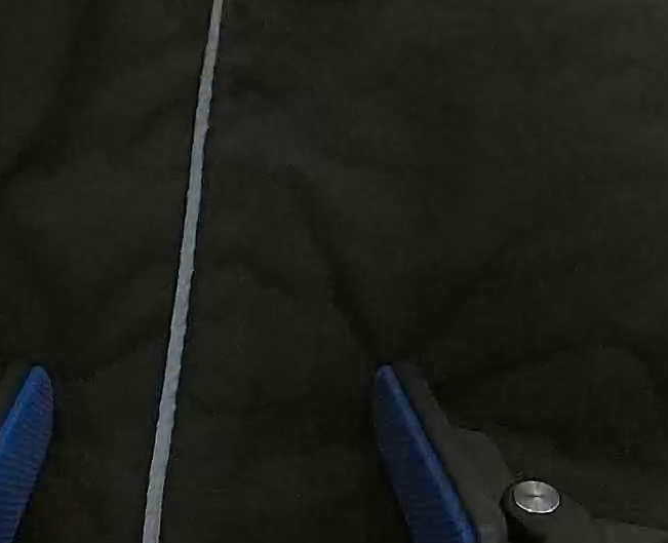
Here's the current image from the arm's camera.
Pixel (24,397) lies at roughly 9.3 centimeters from the camera.
Pixel (100,468) lies at roughly 10.8 centimeters from the camera.
Pixel (487,517) lies at roughly 7.7 centimeters from the camera.
Pixel (218,56) lies at roughly 14.3 centimeters from the camera.
